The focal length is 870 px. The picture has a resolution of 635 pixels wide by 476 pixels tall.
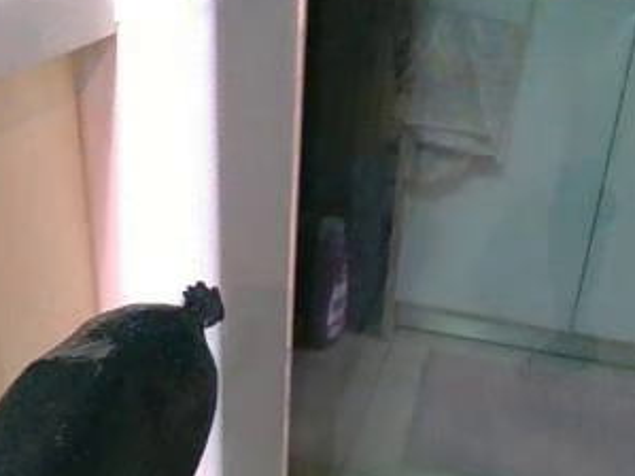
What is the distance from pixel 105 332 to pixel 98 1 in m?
0.396

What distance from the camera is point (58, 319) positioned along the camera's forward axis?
0.510m

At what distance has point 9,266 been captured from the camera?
1.479 ft

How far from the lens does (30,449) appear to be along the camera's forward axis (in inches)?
2.70

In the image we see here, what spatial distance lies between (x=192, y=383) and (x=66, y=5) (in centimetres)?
37.0

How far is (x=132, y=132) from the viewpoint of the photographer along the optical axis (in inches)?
19.91

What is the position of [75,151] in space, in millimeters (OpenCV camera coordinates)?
(-130, -46, 491)

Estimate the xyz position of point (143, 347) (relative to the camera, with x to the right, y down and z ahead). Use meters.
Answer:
(-0.016, 0.010, 0.085)

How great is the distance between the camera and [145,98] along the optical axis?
19.46 inches

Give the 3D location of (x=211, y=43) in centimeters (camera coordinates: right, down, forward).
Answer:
(-5.5, -10.3, 47.5)

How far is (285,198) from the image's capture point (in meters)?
0.680

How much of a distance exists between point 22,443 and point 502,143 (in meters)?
0.805

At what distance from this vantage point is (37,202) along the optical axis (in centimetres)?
46.5

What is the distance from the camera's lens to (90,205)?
517 mm

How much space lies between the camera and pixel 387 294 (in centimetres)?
86.9
